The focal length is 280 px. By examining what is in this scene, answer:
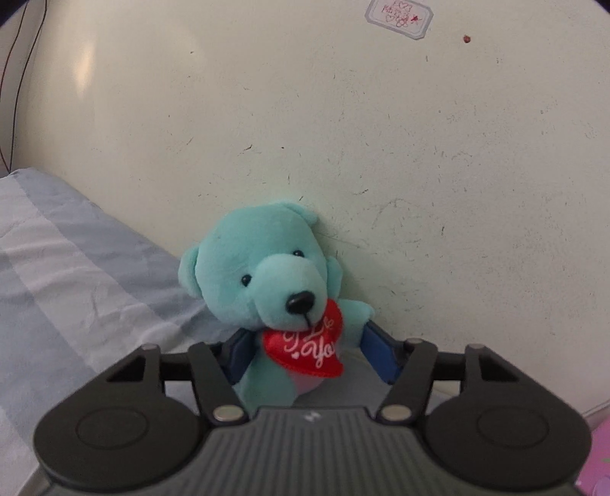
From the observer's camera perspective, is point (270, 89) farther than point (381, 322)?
No

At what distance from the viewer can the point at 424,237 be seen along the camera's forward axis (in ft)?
0.515

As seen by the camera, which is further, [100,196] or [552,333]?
[100,196]

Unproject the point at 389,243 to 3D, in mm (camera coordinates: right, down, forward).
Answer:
(45, -12, 165)

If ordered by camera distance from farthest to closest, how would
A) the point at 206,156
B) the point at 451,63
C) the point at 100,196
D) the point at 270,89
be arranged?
the point at 100,196
the point at 206,156
the point at 270,89
the point at 451,63

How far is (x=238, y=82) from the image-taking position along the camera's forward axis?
0.487 ft

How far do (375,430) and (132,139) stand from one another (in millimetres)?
257

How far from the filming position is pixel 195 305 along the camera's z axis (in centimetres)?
19.0

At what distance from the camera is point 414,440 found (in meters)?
0.047

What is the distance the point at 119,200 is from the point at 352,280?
0.731 feet

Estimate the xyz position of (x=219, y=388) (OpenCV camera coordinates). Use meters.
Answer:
(-0.025, 0.033, 0.067)

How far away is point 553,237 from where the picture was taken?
12.9 centimetres

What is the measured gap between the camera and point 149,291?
181 millimetres

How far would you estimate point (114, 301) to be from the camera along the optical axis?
15.9 centimetres

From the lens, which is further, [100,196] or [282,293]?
[100,196]

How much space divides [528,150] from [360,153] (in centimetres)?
10.0

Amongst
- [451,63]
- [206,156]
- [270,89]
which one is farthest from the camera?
[206,156]

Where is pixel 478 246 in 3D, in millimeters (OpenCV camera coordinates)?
(98, -10, 148)

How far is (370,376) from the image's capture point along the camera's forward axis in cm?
19.4

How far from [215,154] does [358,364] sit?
0.179 metres

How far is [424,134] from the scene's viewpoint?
134 millimetres

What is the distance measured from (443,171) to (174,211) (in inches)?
7.54

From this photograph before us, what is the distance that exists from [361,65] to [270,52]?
2.22 inches
